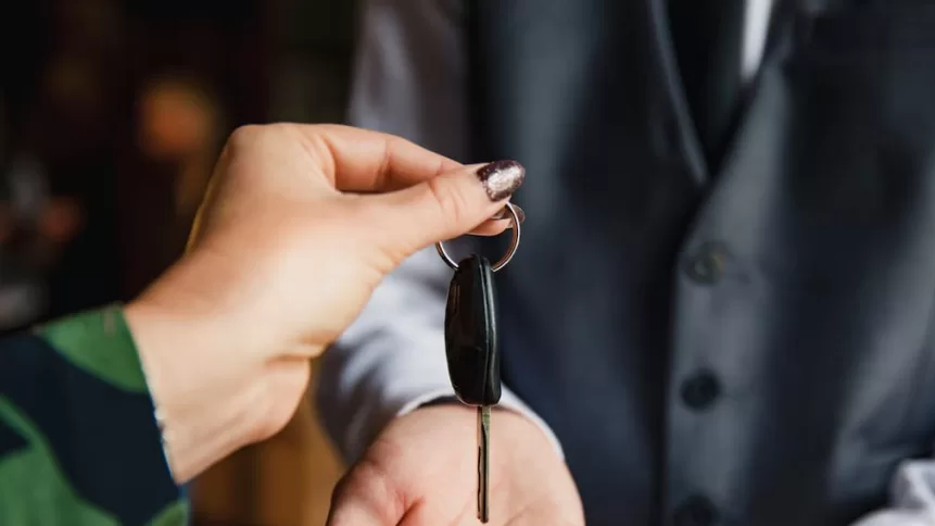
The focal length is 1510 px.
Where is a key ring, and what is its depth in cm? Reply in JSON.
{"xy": [504, 258], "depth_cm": 60.8}
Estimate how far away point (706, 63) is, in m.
0.663
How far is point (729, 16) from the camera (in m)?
0.655
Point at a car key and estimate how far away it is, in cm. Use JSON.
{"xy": [476, 349], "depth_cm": 56.3}
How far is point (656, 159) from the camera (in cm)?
68.2
